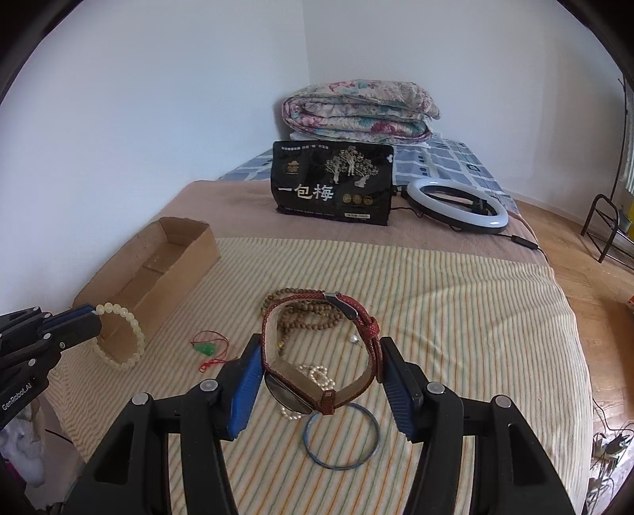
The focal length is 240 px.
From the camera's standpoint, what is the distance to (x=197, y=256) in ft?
1.109

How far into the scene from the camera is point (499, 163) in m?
1.163

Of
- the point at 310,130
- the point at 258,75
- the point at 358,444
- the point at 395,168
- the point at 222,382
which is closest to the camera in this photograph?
the point at 222,382

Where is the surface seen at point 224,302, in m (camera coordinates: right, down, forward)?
(-0.131, 0.038, 0.318)

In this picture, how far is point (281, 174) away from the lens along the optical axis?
1.471 ft

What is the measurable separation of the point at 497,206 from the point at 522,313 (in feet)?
1.053

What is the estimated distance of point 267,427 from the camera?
0.651 ft

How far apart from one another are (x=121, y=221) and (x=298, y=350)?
1.920 ft

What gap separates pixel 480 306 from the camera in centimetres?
27.8

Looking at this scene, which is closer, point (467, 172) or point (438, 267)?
point (438, 267)

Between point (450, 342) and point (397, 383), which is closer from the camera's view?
point (397, 383)

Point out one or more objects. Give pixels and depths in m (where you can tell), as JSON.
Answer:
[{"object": "pale bead bracelet", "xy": [122, 337]}, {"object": "bangle", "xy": [342, 440]}, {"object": "red watch", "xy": [317, 356], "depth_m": 0.254}, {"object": "green pendant", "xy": [206, 349], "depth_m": 0.265}]

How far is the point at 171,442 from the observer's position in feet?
0.580

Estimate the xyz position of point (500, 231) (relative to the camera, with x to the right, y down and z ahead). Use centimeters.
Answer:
(37.8, -9.1, 39.8)

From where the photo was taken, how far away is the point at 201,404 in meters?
0.065

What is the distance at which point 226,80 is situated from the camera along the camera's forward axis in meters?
0.654

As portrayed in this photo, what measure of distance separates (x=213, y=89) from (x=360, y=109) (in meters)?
0.652

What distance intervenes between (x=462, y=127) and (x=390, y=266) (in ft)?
4.733
